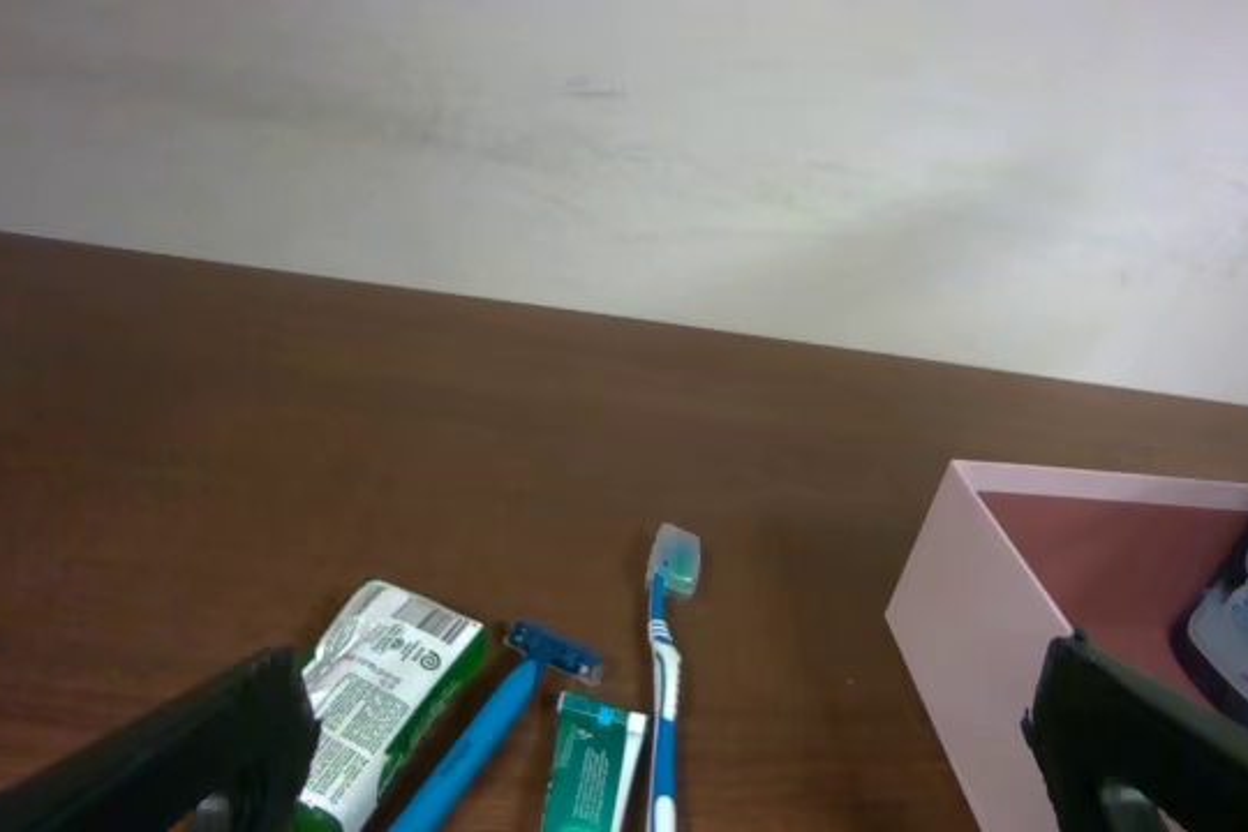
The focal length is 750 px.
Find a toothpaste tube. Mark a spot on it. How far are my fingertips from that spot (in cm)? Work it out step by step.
Where the fingertips would meet: at (672, 682), depth ≈ 9.5 cm
Toothpaste tube: at (602, 731), depth ≈ 27.2 cm
Ahead = object depth - fingertip depth = 27.2 - 9.5 = 17.7 cm
Right of the fingertips ≈ -2.7 cm
Down from the fingertips ≈ 8.0 cm
Total distance = √(ahead² + right² + down²) = √(17.7² + (-2.7)² + 8.0²) = 19.6 cm
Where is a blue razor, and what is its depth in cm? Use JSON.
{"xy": [551, 650], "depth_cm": 30.0}
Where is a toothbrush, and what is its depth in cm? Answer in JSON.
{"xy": [673, 562], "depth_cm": 35.3}
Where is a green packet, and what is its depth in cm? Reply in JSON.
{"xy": [403, 648], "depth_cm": 26.2}
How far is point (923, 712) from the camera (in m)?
0.317
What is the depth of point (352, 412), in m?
0.440
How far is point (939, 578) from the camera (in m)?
0.313
